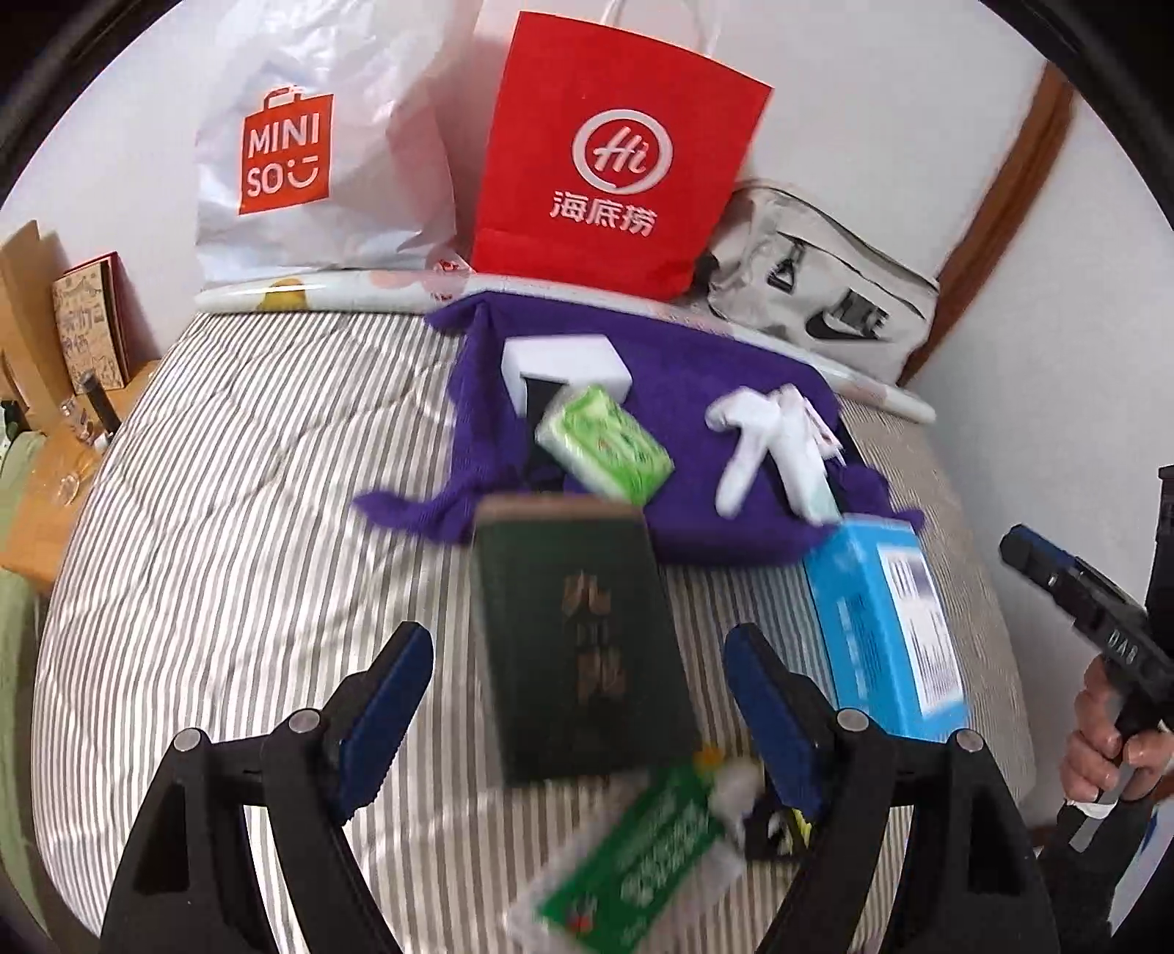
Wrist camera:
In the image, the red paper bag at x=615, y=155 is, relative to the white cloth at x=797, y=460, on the left.
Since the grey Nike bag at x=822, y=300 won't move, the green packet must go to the right in the image to meet it.
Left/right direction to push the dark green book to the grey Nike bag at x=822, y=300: right.
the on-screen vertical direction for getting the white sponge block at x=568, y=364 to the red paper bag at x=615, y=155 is up
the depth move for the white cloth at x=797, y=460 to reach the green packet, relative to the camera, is closer
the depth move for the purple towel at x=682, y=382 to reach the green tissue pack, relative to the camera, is closer
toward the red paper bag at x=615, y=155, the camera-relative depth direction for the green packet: farther
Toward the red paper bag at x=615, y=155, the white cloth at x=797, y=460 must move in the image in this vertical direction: up.
